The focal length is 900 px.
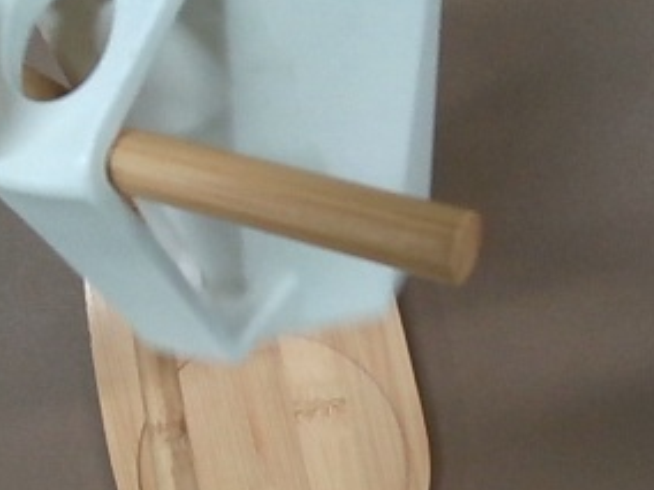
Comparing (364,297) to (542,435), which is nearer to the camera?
(364,297)

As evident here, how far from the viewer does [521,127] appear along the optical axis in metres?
0.390

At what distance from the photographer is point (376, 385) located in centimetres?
38.4

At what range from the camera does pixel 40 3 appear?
5.45 inches

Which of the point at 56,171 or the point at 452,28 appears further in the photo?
the point at 452,28

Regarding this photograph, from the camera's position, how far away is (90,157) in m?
0.127

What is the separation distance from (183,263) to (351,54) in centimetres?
4.6

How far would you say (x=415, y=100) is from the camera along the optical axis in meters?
0.153

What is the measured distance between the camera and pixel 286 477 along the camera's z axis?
38.8cm

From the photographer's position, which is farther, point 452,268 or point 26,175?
point 26,175

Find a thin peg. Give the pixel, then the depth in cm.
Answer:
(291, 208), 11.6 cm

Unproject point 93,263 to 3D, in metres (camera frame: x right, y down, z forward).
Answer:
(-0.039, 0.003, 0.150)

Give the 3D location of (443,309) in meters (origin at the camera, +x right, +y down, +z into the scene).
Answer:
(0.051, 0.029, 0.391)

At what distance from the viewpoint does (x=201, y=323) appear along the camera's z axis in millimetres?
163

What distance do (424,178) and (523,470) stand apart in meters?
0.261

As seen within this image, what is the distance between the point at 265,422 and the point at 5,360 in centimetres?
12.2

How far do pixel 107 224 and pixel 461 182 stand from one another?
27.4 centimetres

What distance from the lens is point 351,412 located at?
0.386m
